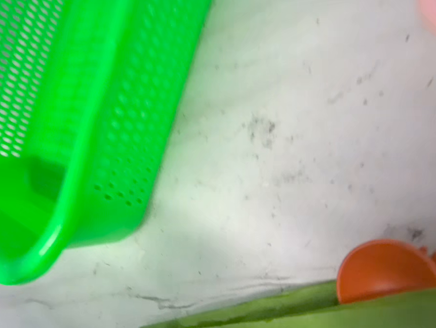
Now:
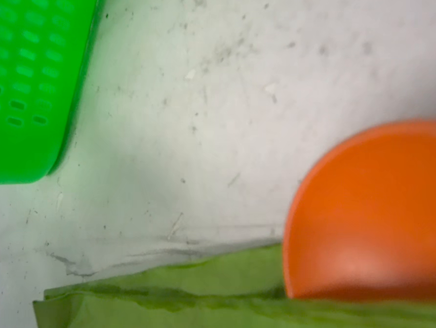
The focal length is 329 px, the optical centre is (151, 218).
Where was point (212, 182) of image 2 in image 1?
[292, 245]
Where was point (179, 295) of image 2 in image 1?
[280, 308]
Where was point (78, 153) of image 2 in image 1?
[159, 222]
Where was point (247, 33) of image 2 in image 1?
[304, 170]
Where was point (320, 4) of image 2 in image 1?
[345, 167]
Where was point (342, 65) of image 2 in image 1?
[360, 196]
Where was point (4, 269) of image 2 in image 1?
[62, 313]
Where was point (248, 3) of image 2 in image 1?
[302, 155]
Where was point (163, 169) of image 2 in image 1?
[251, 237]
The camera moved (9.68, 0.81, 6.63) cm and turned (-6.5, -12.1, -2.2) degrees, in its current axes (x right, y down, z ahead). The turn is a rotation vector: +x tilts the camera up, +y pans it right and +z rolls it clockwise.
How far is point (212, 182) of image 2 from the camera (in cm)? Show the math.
In image 1: (292, 245)
Lens distortion: small
With the camera's turn undone = (292, 245) rotated by (6.5, 12.1, 2.2) degrees = (383, 216)
Disparity in x = 383 - 212 = 171 px
Pixels from centre = 383 - 151 = 232 px
Depth = (focal length · move right - pixels from centre · move ahead) / disparity = (329 · 9.68 - 232 · 6.63) / 171 = (3184.72 - 1538.16) / 171 = 1646.56 / 171 = 9.6 cm
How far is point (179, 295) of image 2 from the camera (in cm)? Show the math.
In image 1: (280, 308)
Lens distortion: small, but non-square pixels can throw off triangulation
Estimated depth ≈ 9.7 cm
